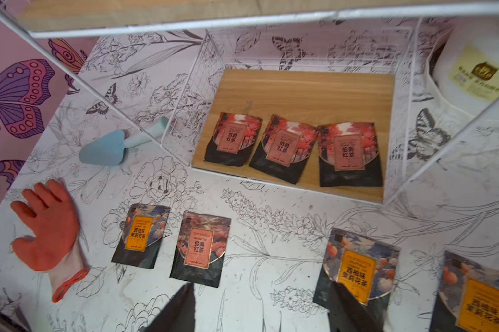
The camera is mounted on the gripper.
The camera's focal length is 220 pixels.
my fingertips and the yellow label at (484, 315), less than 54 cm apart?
yep
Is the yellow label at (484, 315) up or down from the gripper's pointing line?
down
